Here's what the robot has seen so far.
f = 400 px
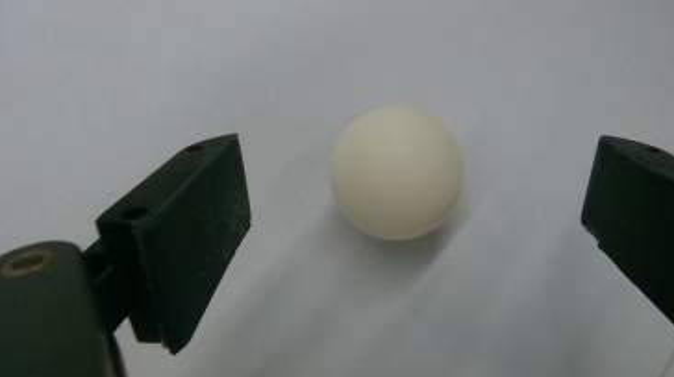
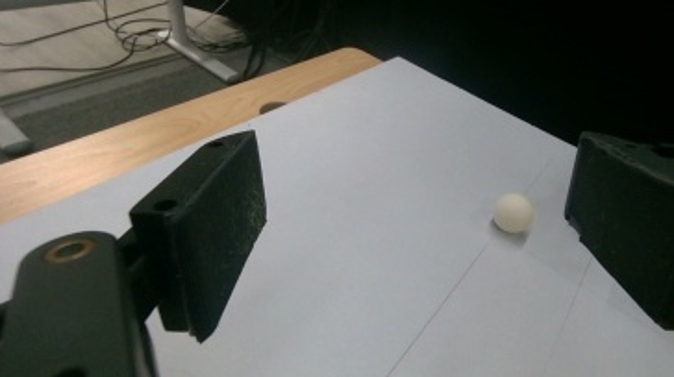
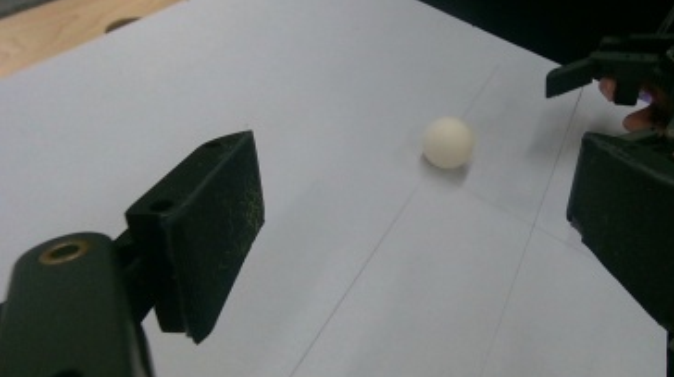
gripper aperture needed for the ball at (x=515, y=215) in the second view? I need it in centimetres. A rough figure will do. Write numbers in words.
Four centimetres

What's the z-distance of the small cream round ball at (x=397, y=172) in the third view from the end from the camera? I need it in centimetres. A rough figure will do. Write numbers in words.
Eleven centimetres

